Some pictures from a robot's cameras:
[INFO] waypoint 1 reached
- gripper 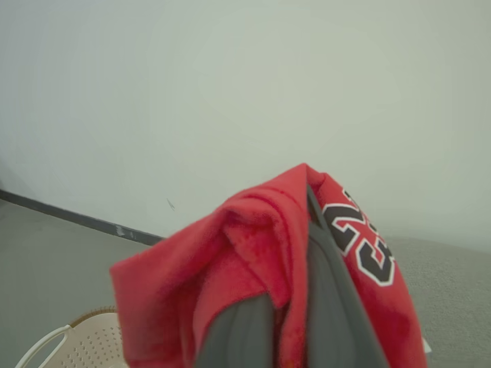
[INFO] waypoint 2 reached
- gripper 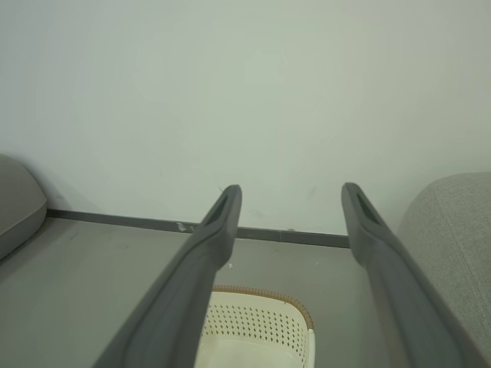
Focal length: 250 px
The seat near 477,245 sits 24 cm from the camera.
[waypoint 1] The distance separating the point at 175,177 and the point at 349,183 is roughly 42 cm.
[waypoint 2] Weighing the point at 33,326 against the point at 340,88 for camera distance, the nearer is the point at 340,88.
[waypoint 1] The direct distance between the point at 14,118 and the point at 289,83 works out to 80 cm.
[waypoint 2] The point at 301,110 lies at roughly 52 cm from the camera.
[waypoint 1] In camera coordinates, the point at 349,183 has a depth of 50 cm.
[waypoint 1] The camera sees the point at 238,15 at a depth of 43 cm.
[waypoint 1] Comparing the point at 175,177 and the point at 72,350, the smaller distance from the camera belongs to the point at 72,350.
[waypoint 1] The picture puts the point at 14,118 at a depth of 77 cm.
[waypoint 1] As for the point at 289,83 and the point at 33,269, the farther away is the point at 33,269.
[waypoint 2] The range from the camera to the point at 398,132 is 47 cm.
